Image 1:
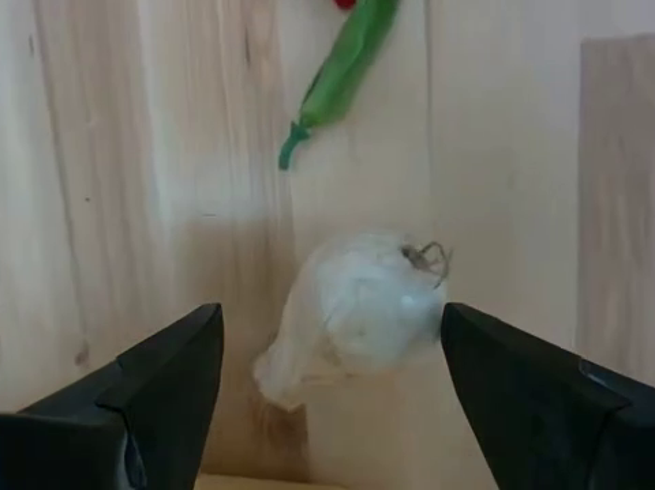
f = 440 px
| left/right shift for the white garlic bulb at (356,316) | Right by 0.5 cm |
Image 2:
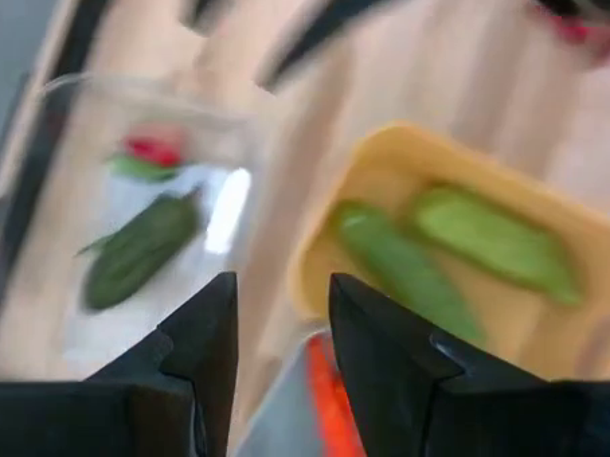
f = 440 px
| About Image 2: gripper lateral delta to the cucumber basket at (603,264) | Right by 23.5 cm |
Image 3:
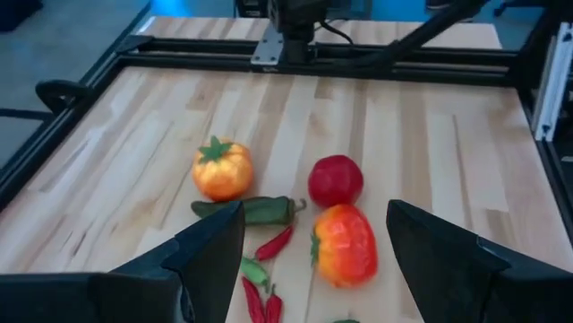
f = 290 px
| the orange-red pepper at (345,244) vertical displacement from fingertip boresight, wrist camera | Down by 10.6 cm |
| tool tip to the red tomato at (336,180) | 22.5 cm |
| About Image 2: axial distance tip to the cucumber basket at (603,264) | 17.1 cm |
